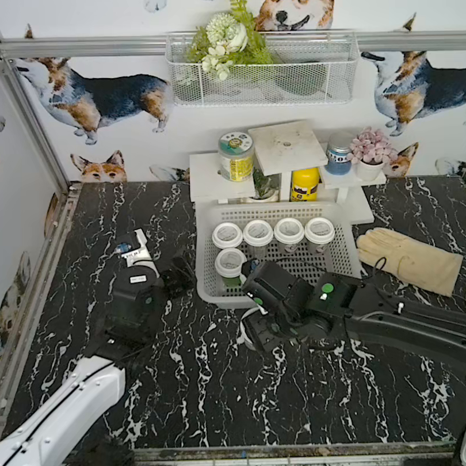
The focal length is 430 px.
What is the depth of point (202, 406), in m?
0.847
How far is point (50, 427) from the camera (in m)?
0.477
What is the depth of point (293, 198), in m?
1.143
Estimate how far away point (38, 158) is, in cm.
114.9
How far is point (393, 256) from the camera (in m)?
1.063
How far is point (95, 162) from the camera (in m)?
1.224
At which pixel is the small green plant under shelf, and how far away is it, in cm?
(264, 185), 112.4 cm
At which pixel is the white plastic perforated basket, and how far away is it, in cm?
(342, 259), 98.7 cm
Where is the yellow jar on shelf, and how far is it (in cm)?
(305, 184), 109.9 cm
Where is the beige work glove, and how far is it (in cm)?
(398, 252), 107.7 cm
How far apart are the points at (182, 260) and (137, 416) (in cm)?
33.6
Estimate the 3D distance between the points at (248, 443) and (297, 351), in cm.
20.7
